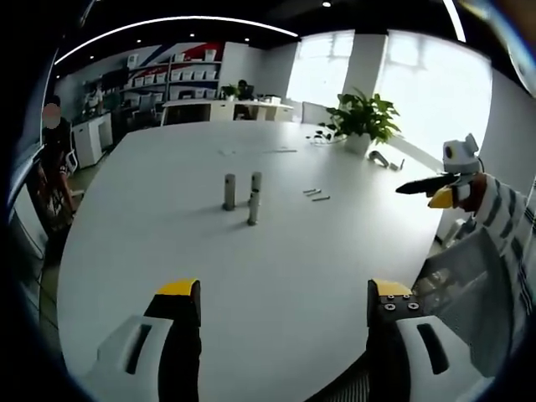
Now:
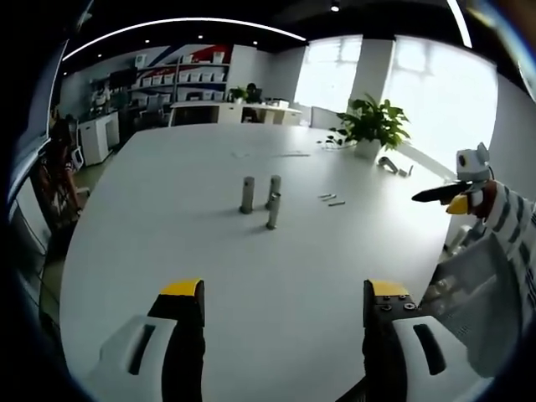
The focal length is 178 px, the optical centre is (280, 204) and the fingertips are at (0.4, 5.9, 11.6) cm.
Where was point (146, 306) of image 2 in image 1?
[142, 306]
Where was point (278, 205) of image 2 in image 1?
[257, 201]
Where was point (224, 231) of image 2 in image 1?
[208, 228]
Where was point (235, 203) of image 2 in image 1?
[219, 200]
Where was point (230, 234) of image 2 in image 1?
[214, 231]
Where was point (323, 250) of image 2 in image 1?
[307, 245]
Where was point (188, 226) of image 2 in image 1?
[175, 225]
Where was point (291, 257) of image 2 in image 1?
[273, 252]
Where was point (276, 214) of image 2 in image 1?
[256, 210]
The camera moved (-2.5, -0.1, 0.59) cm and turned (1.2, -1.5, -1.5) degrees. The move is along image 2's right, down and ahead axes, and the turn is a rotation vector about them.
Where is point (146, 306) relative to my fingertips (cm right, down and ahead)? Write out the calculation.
Same point in image 1: (142, 306)
Lens distortion: too large to triangulate
Depth by eye ≈ 13.7 cm
Right of the camera ≈ -15.8 cm
Down from the camera ≈ 11.9 cm
Offset = (right, down, depth) - fingertips = (-15.8, 11.9, 13.7) - (0.4, 5.9, 11.6) = (-16.2, 6.0, 2.1) cm
Would the fingertips close on that exact spot? no
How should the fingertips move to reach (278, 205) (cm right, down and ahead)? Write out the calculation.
Same point in image 1: (257, 201)
Lens distortion: small
Corrected for the turn = (257, 201) rotated by (-1.2, 1.5, 1.5) degrees = (262, 204)
Disparity in x = 262 - 278 = -16 px
Pixels from centre = 262 - 280 = -18 px
Depth = (focal length × move right - pixels from centre × move ahead) / disparity = (178 × (-2.5) - (-18) × 0.59) / (-16) = (-445 - (-10.62)) / (-16) = -434.38 / (-16) = 27.1 cm
Right of the camera = (x - centre x) × depth / focal length = (278 - 280) × 27.1 / 178 = -0.3 cm
Down from the camera = (y - centre y) × depth / focal length = (205 - 204) × 27.1 / 178 = 0.2 cm
Offset = (right, down, depth) - fingertips = (-0.3, 0.2, 27.1) - (0.4, 5.9, 11.6) = (-0.7, -5.7, 15.5) cm
Would the fingertips close on that exact spot? no
